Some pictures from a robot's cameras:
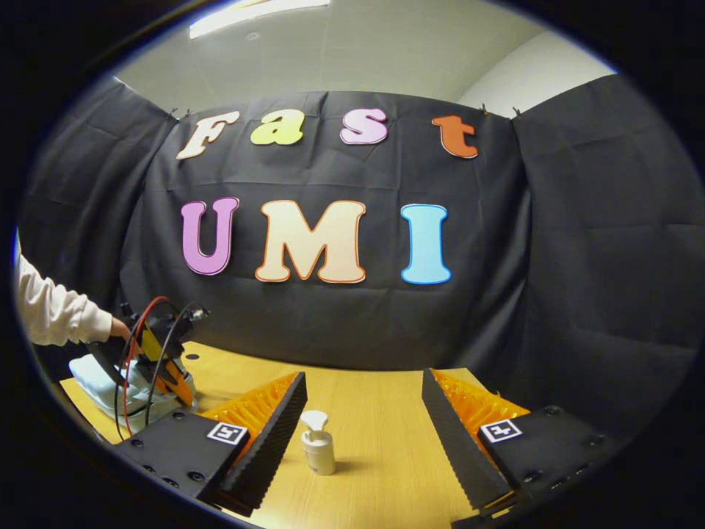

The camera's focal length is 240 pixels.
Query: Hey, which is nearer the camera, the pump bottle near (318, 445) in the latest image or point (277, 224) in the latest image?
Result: It looks like the pump bottle near (318, 445) in the latest image is nearer.
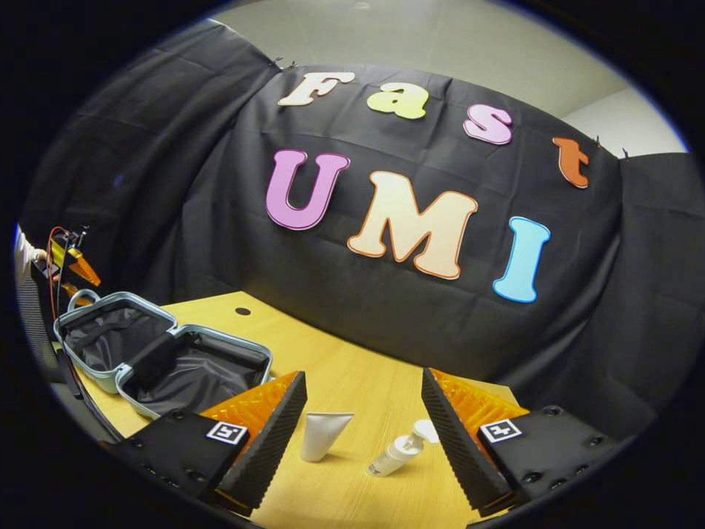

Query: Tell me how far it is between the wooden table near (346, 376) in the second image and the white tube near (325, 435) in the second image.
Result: Roughly 15.4 inches in a straight line.
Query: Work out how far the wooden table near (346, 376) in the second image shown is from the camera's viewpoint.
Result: Depth: 23.8 inches.
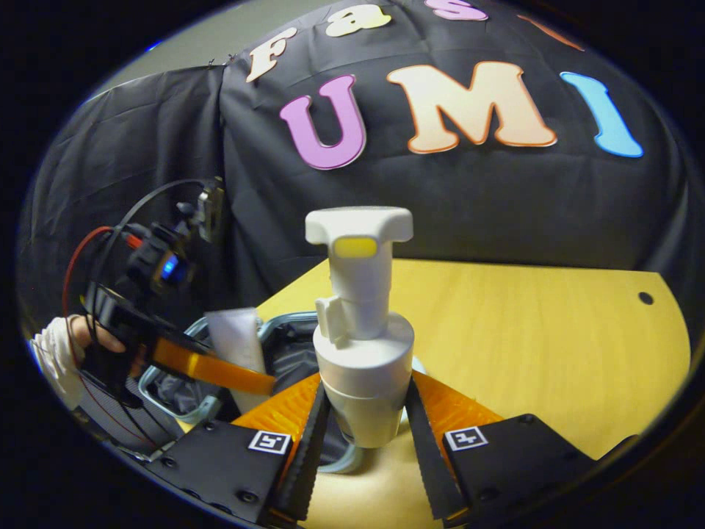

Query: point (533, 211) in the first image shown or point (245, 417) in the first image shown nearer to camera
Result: Point (245, 417) in the first image shown is the nearer one.
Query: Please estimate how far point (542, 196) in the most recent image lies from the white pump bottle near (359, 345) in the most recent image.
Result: Roughly 24.5 inches.
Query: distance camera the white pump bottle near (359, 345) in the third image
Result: It's 3.6 inches away.
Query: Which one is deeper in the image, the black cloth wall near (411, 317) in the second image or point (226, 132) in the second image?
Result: It's point (226, 132) in the second image.
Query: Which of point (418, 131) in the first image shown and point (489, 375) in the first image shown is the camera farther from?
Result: Point (418, 131) in the first image shown, by depth.
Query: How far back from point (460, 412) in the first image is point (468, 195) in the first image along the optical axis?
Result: By about 30.6 inches.
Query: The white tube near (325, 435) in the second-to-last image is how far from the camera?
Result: That's 9.0 inches.
